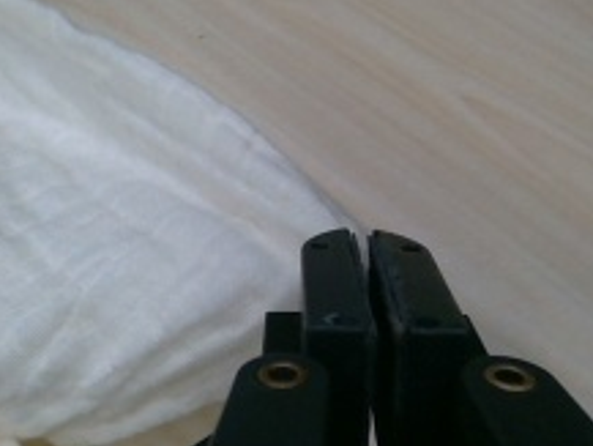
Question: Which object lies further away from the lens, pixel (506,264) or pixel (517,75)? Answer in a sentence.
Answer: Pixel (517,75) is more distant.

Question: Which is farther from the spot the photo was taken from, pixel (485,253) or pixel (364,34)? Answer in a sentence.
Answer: Pixel (364,34) is the more distant one.

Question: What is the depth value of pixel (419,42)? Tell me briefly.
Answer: 206mm, roughly.

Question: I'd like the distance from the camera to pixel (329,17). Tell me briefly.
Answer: 210mm from the camera.

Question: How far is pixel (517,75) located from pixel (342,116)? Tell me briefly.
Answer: About 63mm apart.

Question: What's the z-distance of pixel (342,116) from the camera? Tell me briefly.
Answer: 190mm, roughly.

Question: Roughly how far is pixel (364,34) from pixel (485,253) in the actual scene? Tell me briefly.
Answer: Best guess: 88mm.

